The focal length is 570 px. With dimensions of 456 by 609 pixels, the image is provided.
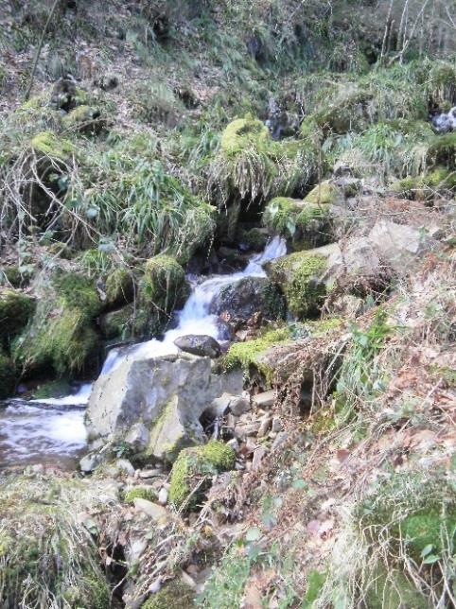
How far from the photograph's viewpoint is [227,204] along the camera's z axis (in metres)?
7.75

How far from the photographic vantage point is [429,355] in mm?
3141

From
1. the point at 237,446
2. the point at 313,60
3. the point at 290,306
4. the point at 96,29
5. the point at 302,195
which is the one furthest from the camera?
the point at 313,60

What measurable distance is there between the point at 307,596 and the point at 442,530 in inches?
22.8

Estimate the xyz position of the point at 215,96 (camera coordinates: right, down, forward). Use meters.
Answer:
(-0.25, -4.06, 11.12)

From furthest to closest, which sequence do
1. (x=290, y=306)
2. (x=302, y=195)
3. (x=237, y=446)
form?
(x=302, y=195) → (x=290, y=306) → (x=237, y=446)

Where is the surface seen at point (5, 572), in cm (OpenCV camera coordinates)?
(-105, 126, 268)

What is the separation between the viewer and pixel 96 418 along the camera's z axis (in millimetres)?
4645

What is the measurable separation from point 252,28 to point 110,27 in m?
3.38

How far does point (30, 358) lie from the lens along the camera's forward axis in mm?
5691

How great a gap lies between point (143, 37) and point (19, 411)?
9211 mm

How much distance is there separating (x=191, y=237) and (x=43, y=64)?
5634 mm

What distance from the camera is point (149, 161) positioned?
7.61 m

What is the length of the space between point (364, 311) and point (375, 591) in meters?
2.75

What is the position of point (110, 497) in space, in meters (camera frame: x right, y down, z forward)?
(-0.71, 1.17, 3.43)

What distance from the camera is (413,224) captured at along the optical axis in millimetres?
5266

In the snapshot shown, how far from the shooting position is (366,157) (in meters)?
8.33

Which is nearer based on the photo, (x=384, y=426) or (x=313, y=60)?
(x=384, y=426)

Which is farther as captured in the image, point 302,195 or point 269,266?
point 302,195

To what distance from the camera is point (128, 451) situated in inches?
162

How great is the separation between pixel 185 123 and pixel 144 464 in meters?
7.41

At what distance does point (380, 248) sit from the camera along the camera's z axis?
5.13 meters

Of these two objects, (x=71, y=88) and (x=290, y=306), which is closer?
(x=290, y=306)
